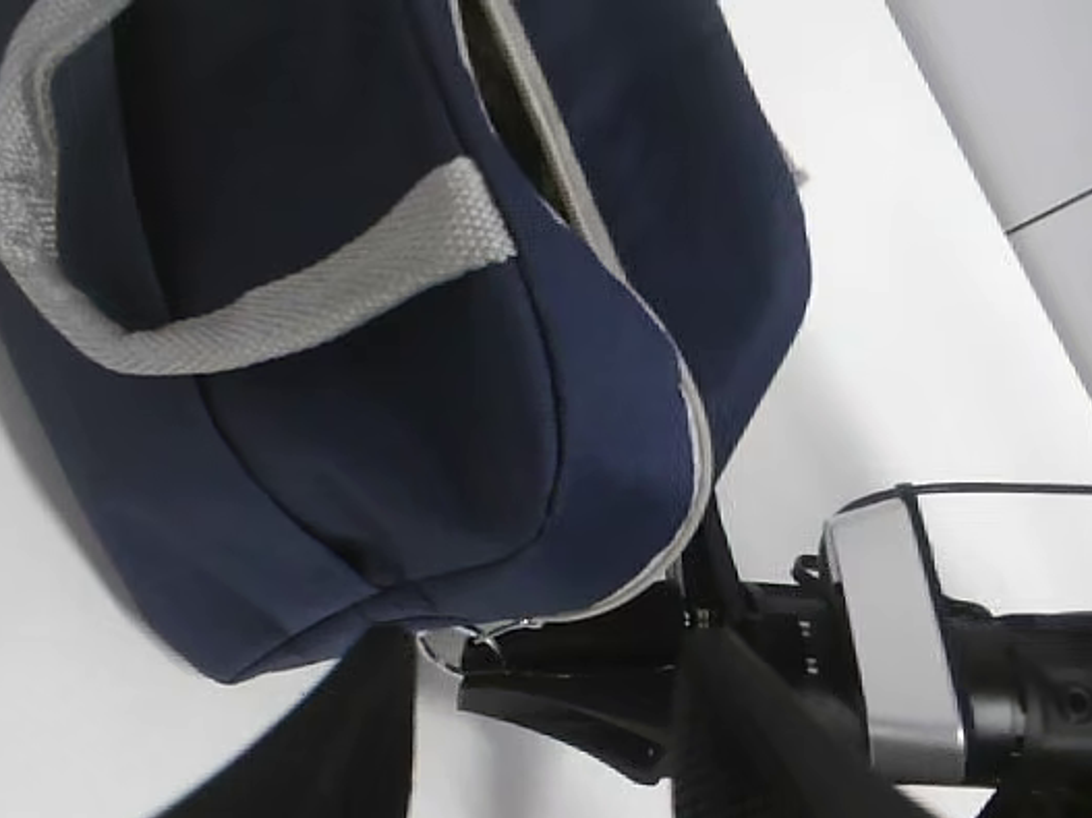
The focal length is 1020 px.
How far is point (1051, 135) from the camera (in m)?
0.74
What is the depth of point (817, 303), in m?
0.60
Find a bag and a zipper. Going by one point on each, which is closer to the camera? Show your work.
Bag: at (336, 270), depth ≈ 20.6 cm
Zipper: at (575, 201), depth ≈ 26.7 cm
Compare the depths: 20.6 < 26.7
Closer: bag
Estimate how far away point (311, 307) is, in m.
0.21
